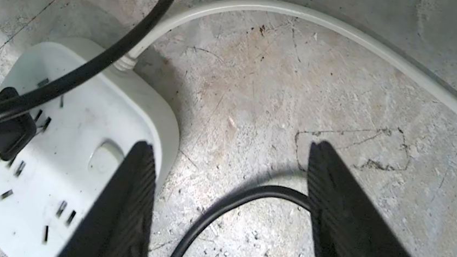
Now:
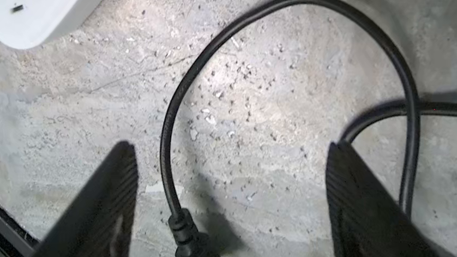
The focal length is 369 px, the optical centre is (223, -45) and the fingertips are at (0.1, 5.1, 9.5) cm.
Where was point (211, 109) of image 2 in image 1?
out of view
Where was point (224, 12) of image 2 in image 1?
[203, 198]
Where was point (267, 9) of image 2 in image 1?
[242, 199]
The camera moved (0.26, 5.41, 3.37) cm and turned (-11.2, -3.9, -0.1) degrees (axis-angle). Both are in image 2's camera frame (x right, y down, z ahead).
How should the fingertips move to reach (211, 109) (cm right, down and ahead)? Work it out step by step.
Same point in image 1: out of view, so can't triangulate
Depth ≈ 19.0 cm
Right of the camera ≈ -0.6 cm
Down from the camera ≈ 7.4 cm
From the fingertips = (right, down, depth) − fingertips = (-0.6, 7.4, 19.0) − (0.1, 5.1, 9.5) = (-0.7, 2.3, 9.5) cm
Is that point where the fingertips would close? no
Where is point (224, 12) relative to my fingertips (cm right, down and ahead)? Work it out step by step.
Same point in image 1: (203, 198)
Lens distortion: small, but non-square pixels can throw off triangulation
Depth ≈ 18.5 cm
Right of the camera ≈ 0.1 cm
Down from the camera ≈ 2.7 cm
From the fingertips = (right, down, depth) − fingertips = (0.1, 2.7, 18.5) − (0.1, 5.1, 9.5) = (0.0, -2.4, 9.0) cm
Is that point where the fingertips would close? no
